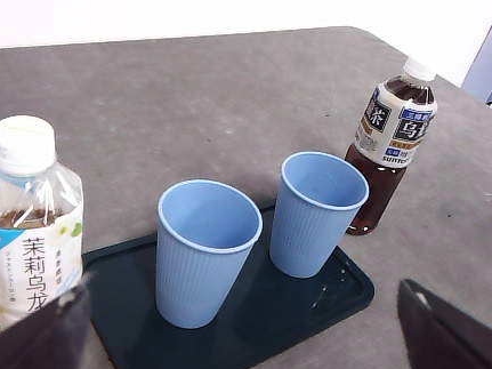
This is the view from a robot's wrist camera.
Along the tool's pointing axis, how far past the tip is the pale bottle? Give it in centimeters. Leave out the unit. 13.5
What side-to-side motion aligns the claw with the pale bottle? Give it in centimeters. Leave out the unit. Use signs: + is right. -11.4
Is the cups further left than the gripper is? yes
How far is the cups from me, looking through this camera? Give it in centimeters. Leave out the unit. 37.2
